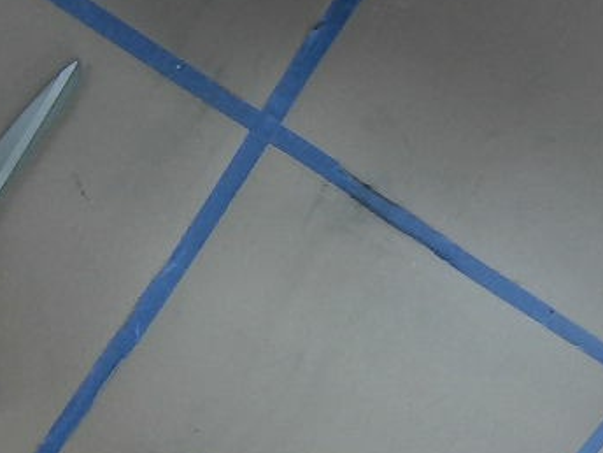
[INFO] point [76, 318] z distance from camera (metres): 0.391
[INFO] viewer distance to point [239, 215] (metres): 0.375
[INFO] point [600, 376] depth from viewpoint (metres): 0.395
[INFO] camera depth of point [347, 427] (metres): 0.397
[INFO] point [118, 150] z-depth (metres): 0.373
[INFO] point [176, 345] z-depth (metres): 0.391
